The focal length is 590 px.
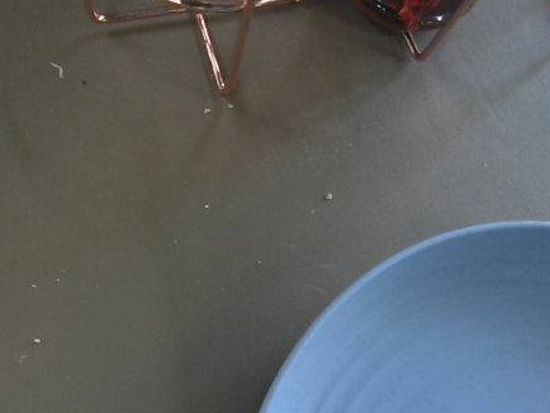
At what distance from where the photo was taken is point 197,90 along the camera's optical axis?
0.24 meters

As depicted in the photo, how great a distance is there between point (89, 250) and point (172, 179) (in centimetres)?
4.2

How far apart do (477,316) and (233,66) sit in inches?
5.46

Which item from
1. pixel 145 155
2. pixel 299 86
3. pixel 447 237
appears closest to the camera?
pixel 447 237

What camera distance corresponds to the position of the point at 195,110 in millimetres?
239

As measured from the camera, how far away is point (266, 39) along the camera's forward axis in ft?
0.84

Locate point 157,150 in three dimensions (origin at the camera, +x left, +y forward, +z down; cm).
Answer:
(4.6, 23.0, -2.2)

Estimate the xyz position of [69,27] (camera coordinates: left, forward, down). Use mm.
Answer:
(84, 241, -74)

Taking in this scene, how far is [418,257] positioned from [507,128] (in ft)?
0.31

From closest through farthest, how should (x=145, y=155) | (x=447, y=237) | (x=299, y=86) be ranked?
(x=447, y=237)
(x=145, y=155)
(x=299, y=86)

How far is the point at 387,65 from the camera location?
10.42 inches

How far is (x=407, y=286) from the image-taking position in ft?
0.69

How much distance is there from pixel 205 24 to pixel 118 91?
0.159ft

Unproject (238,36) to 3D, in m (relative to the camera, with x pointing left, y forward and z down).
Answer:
(0.015, 0.251, -0.072)

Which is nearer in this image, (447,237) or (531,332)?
(447,237)

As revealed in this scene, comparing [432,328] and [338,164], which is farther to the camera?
[338,164]

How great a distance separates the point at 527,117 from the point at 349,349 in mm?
142

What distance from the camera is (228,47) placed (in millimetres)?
252

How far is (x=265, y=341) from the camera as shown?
0.701 feet

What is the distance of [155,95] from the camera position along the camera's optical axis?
23.8 centimetres

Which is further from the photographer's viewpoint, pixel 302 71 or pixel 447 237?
pixel 302 71

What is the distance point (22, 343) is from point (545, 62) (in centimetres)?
25.5

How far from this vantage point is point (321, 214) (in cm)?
23.5
